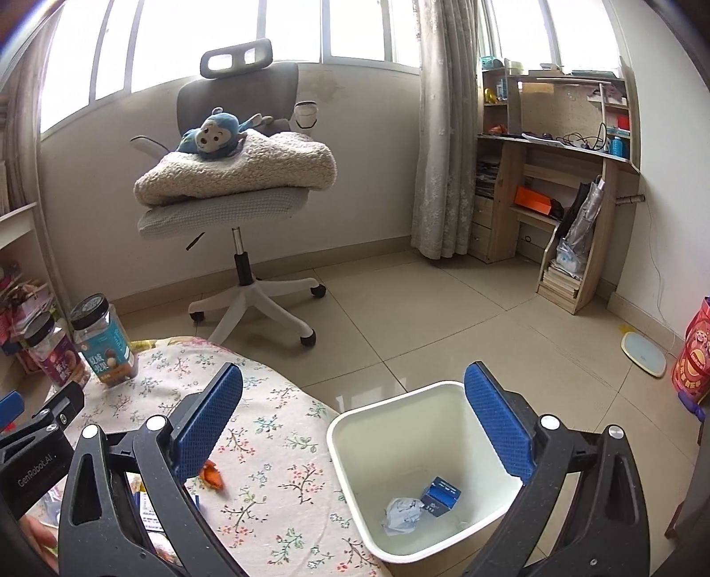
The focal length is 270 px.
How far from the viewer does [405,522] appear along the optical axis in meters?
0.315

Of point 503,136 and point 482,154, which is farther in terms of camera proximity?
point 482,154

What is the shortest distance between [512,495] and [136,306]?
62.54 inches

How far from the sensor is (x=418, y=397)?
0.373 meters

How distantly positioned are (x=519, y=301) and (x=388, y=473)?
3.199 feet

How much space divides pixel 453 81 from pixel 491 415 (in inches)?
55.75

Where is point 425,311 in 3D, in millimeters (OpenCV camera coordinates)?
(272, 82, 1036)

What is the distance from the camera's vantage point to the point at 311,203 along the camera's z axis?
1.287 meters

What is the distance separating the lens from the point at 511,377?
69.7 centimetres

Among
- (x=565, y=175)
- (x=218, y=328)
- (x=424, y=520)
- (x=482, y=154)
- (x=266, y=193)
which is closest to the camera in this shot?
(x=424, y=520)

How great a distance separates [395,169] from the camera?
137.8 cm

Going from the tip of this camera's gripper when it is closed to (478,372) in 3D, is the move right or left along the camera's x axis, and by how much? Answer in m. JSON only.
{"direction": "right", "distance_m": 0.047}

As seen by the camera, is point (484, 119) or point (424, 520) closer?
point (424, 520)

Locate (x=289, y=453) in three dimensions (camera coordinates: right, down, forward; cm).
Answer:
(-8.2, 20.4, 29.0)

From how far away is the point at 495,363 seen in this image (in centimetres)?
75.8

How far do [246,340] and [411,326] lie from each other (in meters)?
0.587

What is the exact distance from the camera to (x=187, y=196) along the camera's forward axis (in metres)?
0.578

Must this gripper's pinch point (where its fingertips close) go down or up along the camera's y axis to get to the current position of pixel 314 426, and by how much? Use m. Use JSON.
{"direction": "down", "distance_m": 0.147}

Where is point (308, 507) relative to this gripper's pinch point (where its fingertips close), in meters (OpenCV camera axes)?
(-0.052, 0.201, 0.097)

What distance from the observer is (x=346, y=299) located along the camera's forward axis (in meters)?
1.127

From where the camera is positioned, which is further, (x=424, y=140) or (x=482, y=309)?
(x=424, y=140)

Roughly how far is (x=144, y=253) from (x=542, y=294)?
1.907m

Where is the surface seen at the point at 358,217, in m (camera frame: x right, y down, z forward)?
(0.017, -0.383, 1.417)

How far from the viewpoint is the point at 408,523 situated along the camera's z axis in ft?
1.030

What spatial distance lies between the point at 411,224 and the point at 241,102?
1.134 m

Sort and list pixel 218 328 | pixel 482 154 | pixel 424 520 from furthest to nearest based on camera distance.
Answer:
pixel 482 154 > pixel 218 328 > pixel 424 520

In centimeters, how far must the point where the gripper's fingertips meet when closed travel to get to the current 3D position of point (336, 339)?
79.2
